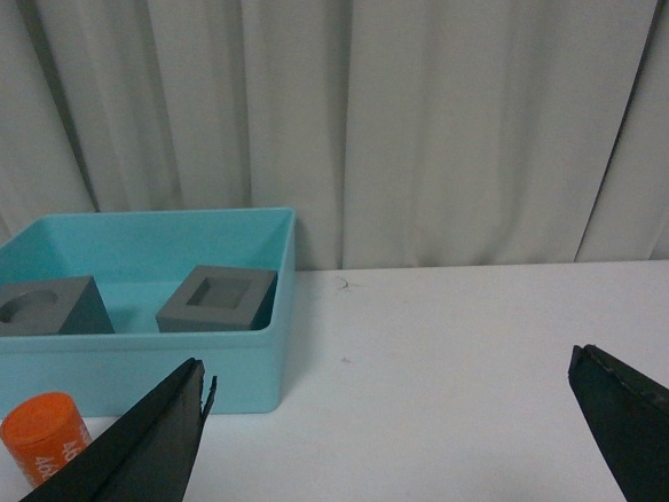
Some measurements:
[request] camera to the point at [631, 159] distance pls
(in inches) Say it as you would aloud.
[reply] twenty-one inches
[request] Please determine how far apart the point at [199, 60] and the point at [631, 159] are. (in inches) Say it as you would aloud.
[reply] twenty inches
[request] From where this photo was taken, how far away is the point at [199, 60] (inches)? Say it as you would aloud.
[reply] nineteen inches
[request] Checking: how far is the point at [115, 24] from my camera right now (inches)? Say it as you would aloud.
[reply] eighteen inches
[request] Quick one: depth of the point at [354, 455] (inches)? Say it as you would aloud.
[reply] fifteen inches
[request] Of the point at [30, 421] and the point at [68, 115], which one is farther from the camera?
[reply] the point at [68, 115]
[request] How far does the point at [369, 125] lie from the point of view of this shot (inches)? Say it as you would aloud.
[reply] twenty inches
